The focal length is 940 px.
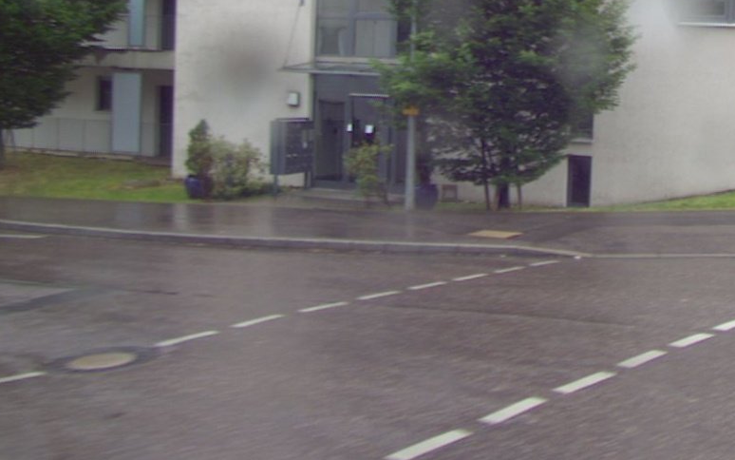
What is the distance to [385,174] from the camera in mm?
17566

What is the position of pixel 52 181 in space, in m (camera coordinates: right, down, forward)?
(-7.24, -1.15, 23.15)

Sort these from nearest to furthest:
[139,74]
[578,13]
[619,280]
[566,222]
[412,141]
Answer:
[619,280] → [566,222] → [578,13] → [412,141] → [139,74]

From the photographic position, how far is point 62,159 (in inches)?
1029

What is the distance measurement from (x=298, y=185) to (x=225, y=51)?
3647mm

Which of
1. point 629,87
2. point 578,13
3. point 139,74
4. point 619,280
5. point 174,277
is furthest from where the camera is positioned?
point 139,74

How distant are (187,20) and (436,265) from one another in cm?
1394

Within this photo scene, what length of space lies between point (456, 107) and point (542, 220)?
2.42 m

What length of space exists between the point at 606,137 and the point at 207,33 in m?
9.88

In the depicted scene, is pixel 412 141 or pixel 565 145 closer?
pixel 412 141

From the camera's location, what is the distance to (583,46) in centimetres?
1471

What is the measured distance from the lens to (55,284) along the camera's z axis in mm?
10737

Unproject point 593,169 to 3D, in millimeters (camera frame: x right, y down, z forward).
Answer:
(4681, -1177, 19037)

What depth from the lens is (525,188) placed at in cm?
1974

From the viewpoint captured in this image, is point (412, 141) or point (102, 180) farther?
point (102, 180)

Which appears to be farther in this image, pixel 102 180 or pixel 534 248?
pixel 102 180

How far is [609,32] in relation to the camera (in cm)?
1554

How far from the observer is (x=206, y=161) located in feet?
64.9

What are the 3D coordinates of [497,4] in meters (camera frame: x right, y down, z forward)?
(2.04, -3.40, 14.47)

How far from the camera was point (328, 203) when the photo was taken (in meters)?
17.3

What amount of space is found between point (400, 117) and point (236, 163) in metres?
4.98

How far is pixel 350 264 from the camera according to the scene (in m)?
11.4

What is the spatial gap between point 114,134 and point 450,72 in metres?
15.4
